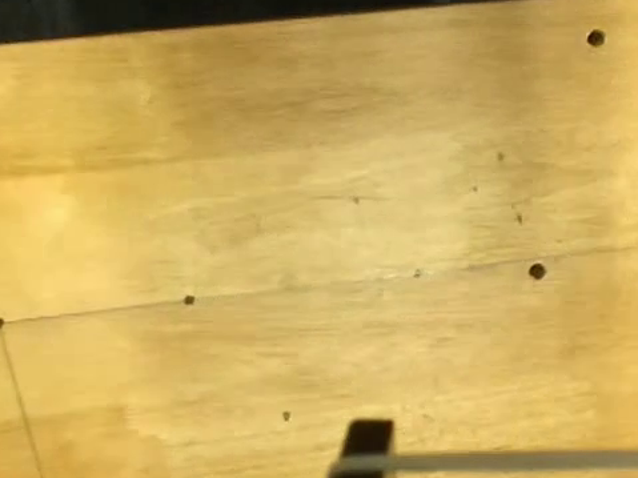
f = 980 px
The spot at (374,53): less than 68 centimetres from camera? Yes.
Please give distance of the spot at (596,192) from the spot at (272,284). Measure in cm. About 19.4 centimetres, straight-line.
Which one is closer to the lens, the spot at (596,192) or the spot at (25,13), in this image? Closer: the spot at (596,192)
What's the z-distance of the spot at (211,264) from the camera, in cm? The spot at (211,264) sits about 56.6 centimetres away.
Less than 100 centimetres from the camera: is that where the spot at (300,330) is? Yes.
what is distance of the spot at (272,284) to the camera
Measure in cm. Close to 56.9 centimetres.
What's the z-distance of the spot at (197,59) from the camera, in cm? I'd estimate 54.0 centimetres.
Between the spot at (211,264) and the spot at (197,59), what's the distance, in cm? Approximately 11.2 centimetres.
